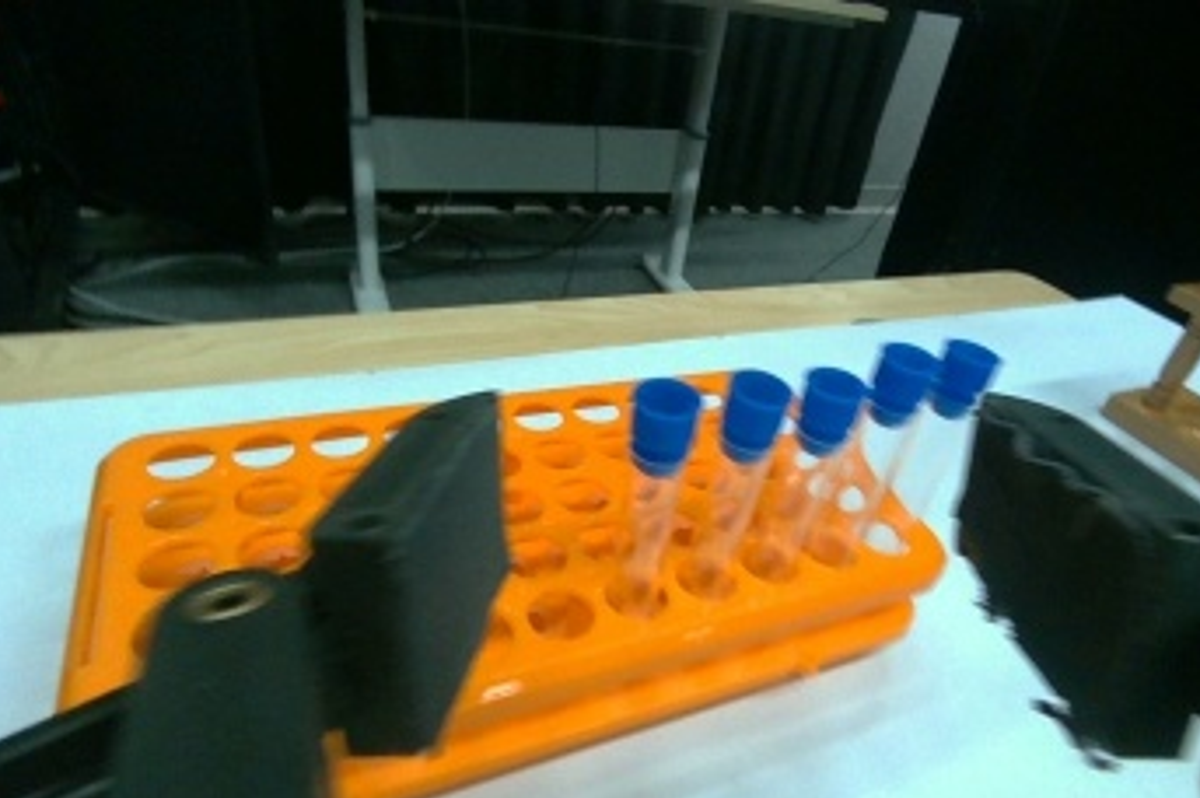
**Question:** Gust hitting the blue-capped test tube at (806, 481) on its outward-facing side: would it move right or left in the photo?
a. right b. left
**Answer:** b

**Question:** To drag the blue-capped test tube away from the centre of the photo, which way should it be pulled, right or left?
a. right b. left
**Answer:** a

